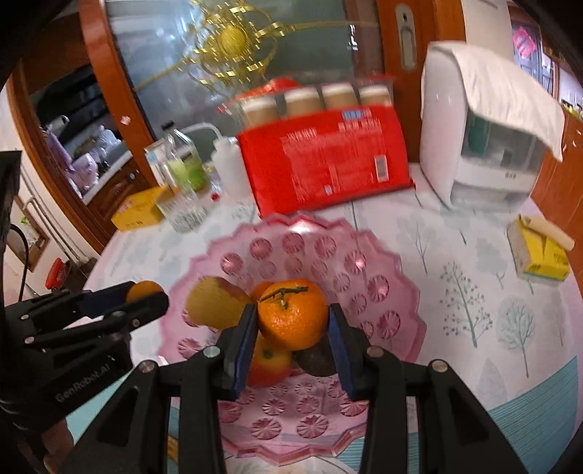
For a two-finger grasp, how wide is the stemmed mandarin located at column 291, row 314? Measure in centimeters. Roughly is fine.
4 centimeters

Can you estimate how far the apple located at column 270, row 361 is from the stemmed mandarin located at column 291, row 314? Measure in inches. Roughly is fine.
4 inches

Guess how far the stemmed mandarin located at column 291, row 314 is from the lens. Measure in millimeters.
104 millimeters

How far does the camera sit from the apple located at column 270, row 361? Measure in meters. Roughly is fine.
0.19 meters

